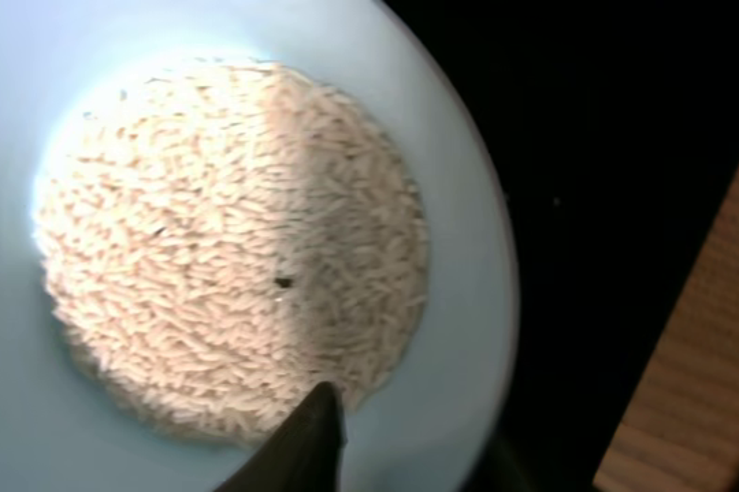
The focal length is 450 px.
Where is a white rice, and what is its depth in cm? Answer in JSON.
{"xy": [229, 190], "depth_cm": 11.1}
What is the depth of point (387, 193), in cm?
11.1
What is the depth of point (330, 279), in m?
0.114
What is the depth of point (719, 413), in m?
0.123
